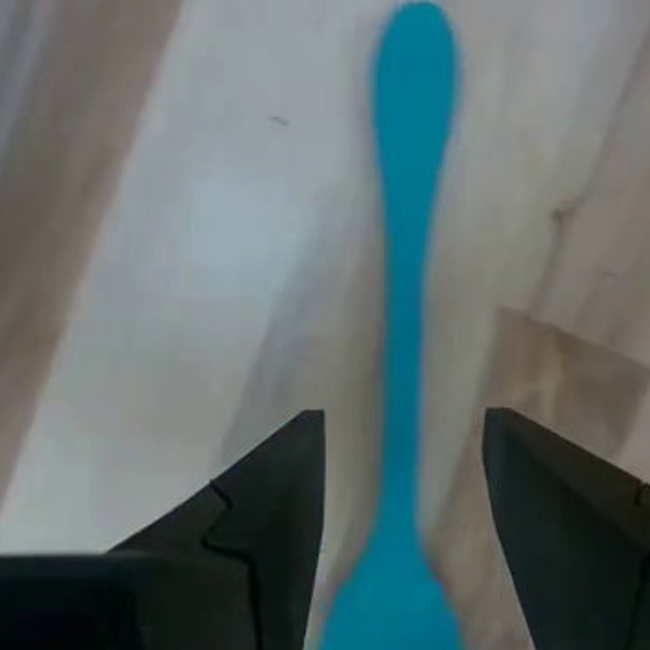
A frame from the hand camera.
Input: Approach-axis distance from fingertips to the teal spatula at pixel x=406, y=328, please. Answer in a sentence.
Output: The axial distance from the jaws to the teal spatula at pixel x=406, y=328 is 3.1 cm.
Input: Looking through the wrist camera, do I go up or down to face the teal spatula at pixel x=406, y=328 head-on? Answer in a sentence.
Output: Judging by the wrist camera, the tool tip reaches alignment with the teal spatula at pixel x=406, y=328 by moving up.
